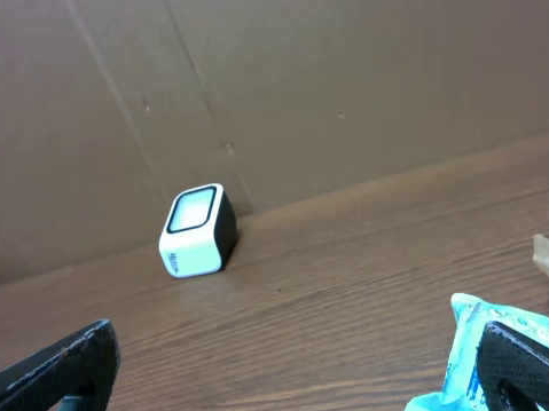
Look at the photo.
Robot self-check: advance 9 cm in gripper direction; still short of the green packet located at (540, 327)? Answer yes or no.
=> Yes.
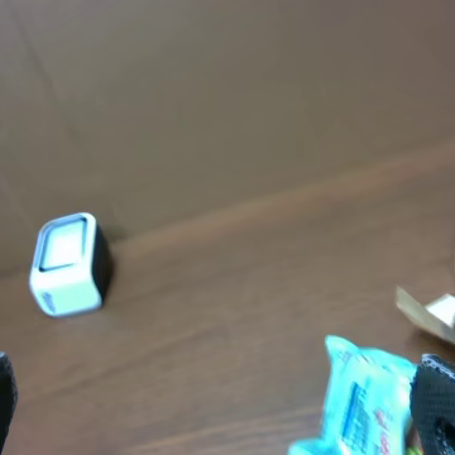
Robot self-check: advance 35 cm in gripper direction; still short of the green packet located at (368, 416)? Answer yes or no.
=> No.
